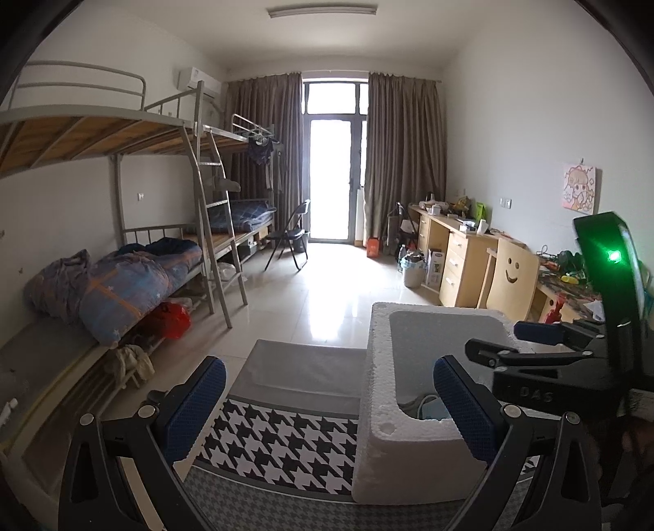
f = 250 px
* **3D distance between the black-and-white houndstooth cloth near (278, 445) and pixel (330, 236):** 3.63 m.
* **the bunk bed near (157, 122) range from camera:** 0.94 m.
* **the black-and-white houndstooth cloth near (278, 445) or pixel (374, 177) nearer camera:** The black-and-white houndstooth cloth near (278, 445).
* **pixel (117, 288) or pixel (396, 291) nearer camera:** Pixel (117, 288).
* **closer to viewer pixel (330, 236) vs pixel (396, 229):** Pixel (396, 229).
